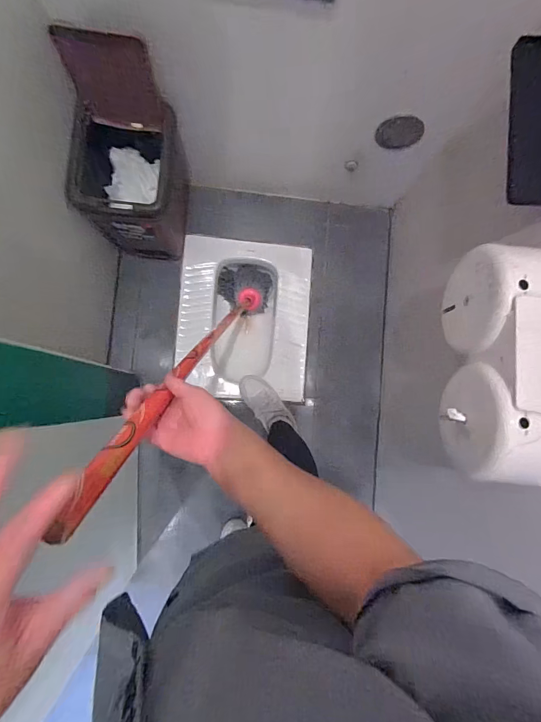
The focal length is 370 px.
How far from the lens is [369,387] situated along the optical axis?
47.02 inches

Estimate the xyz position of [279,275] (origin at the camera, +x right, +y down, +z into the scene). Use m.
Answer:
(0.030, -0.275, 1.187)

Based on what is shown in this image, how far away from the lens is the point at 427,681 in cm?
18.2

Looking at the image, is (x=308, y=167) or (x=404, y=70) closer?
(x=404, y=70)

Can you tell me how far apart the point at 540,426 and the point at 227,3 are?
99.9 centimetres

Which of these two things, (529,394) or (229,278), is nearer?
(529,394)

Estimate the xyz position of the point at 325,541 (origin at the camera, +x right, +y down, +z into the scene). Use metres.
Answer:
(0.047, 0.154, 0.316)

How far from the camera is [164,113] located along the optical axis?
80.4cm

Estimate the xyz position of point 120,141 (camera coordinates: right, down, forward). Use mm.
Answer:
(-393, -576, 977)

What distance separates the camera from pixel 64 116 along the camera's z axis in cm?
75.7

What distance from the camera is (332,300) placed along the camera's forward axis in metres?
1.21

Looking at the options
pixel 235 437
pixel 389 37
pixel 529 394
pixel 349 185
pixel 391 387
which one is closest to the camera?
pixel 235 437

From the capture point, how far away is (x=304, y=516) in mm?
327

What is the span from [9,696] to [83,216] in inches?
35.81

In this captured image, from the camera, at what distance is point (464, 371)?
59.8 centimetres

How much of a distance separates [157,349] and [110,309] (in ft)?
0.59

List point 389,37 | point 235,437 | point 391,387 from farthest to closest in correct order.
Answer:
point 391,387 > point 389,37 > point 235,437

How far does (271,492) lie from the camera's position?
340 mm

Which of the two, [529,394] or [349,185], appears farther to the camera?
[349,185]

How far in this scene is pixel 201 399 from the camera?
16.47 inches

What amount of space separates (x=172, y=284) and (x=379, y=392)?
2.402 feet

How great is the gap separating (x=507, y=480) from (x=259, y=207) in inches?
38.51

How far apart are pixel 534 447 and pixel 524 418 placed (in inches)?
1.65
